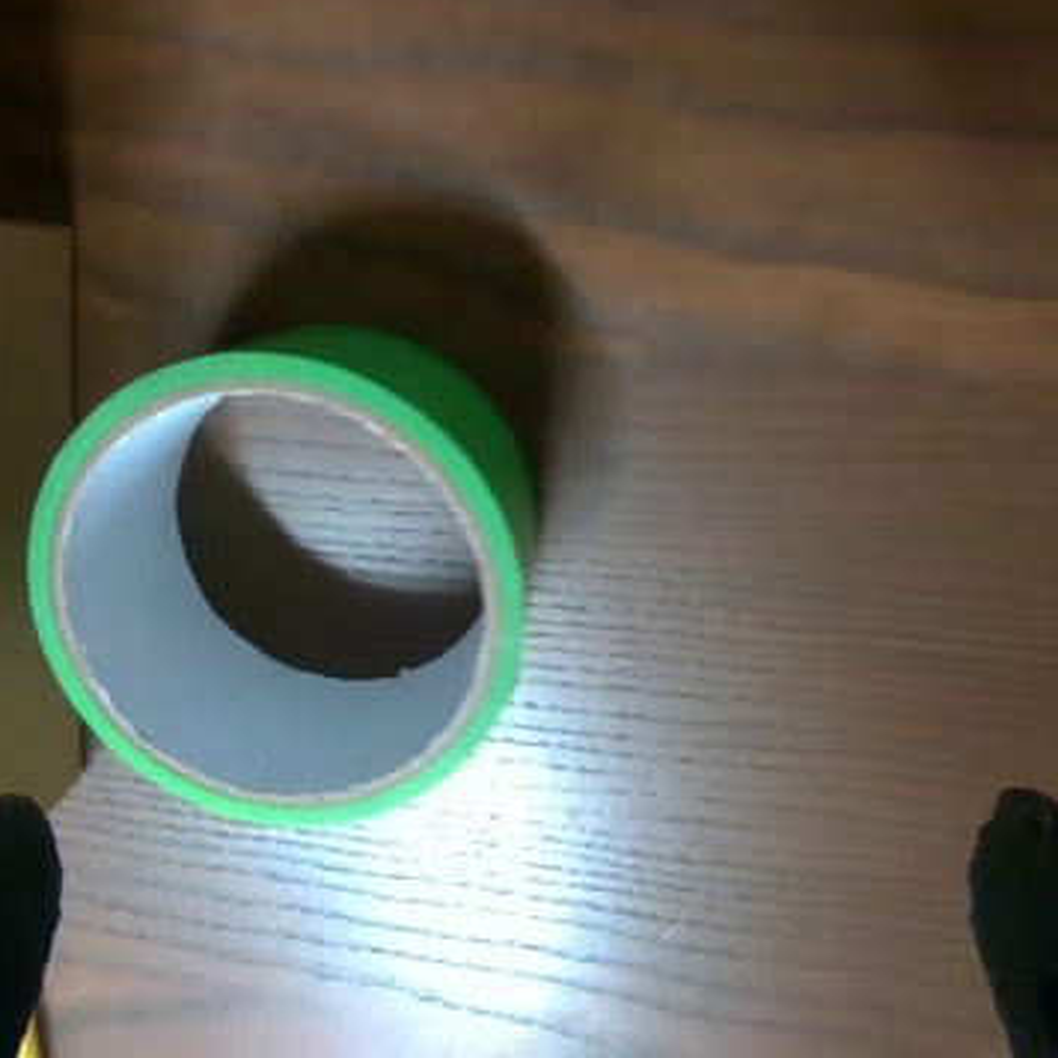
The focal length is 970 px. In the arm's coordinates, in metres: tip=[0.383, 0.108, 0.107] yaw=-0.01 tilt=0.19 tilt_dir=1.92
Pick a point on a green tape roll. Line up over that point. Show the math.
Green tape roll: pixel (280, 744)
Going straight down, the gripper lands at: (536, 611)
Error right in the picture ≈ -0.053 m
Error up in the picture ≈ -0.037 m
Picture right, in the arm's axes = (cos(yaw), sin(yaw)) = (cos(-0.01), sin(-0.01)) = (1.000, -0.010)
Picture up, in the arm's axes = (-sin(yaw), cos(yaw)) = (0.010, 1.000)
Move = error right * picture right + error up * picture up = -0.053 * (1.000, -0.010) + (-0.037) * (0.010, 1.000) = (-0.053, -0.036) m
Target = tip + move = (0.383, 0.108) + (-0.053, -0.036) = (0.330, 0.072) m
Length of the move = sqrt((-0.053)^2 + (-0.036)^2) = 0.064 m
Lined up already (within 0.02 m)? 0.064 >= 0.02, so no
